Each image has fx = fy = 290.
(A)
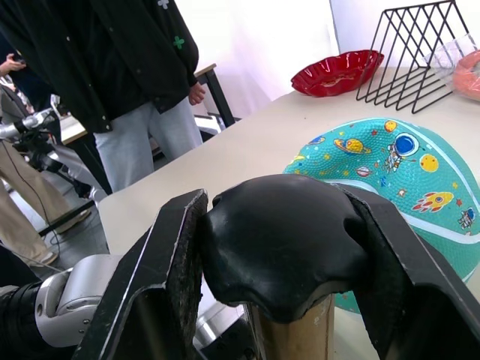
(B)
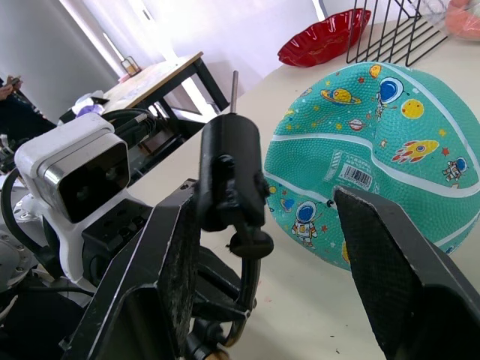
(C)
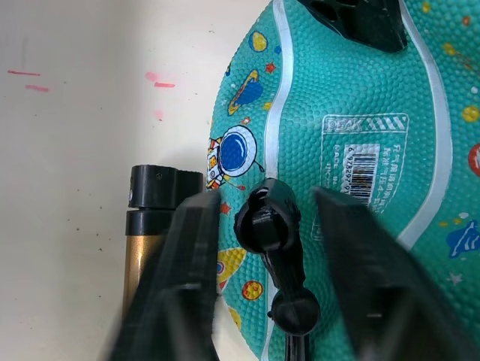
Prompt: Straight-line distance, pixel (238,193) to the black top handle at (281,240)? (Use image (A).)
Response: 18 millimetres

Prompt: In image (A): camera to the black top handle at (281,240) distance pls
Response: 64 millimetres

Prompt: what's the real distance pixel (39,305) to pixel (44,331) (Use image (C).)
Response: 15 millimetres

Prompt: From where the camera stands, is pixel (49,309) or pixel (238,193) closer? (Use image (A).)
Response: pixel (238,193)

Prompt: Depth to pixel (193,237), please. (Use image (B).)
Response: 85 millimetres

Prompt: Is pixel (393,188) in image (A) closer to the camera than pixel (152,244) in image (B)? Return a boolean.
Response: false

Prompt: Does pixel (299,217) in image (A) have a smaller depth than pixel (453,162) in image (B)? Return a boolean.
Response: true

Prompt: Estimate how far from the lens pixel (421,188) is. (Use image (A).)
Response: 183 millimetres

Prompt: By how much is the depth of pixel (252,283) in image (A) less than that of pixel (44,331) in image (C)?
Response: 115 millimetres

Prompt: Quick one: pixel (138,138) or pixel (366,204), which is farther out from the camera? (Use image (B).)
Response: pixel (138,138)

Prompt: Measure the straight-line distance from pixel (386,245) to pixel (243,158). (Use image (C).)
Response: 72 millimetres

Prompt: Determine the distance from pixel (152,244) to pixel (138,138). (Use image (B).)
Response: 128 millimetres

